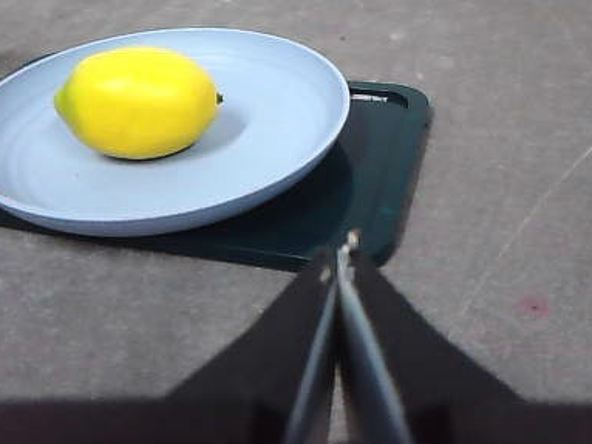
To set a sponge in the same half of the image as the yellow lemon, should the robot put it in the right or left half?
Left
Cropping away the half of the image without the yellow lemon, which half would be kept, left or right?
Left
